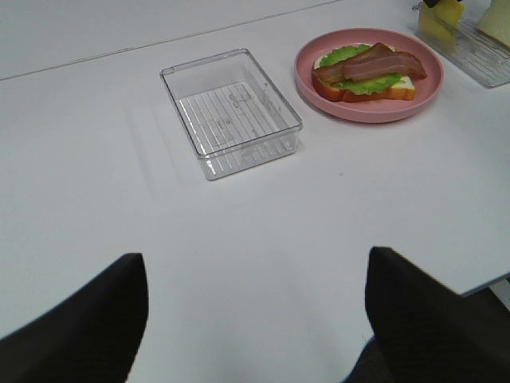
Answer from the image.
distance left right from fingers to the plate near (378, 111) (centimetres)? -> right: 16.9 centimetres
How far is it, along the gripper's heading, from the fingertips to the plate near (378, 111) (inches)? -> 16.0 inches
